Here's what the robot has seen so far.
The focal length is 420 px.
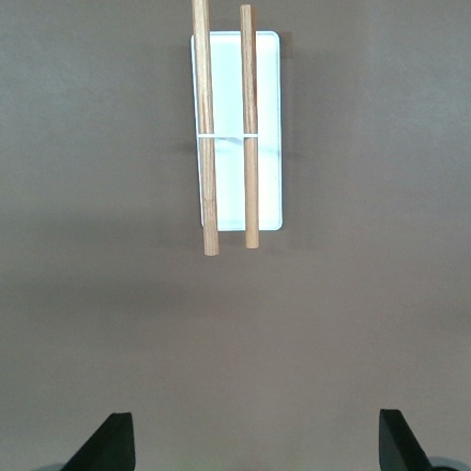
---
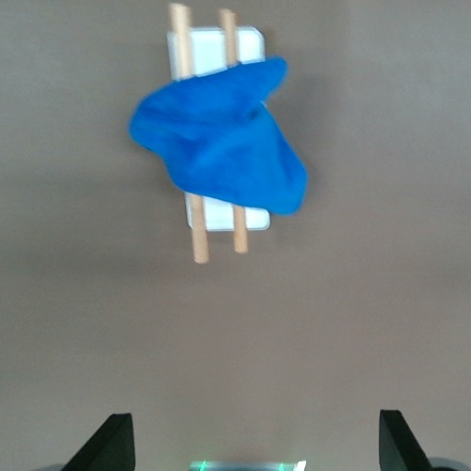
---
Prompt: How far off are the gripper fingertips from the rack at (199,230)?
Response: 28.9 centimeters

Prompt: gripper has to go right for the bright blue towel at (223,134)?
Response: no

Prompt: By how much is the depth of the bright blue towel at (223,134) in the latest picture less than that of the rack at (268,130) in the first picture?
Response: 12.0 centimeters

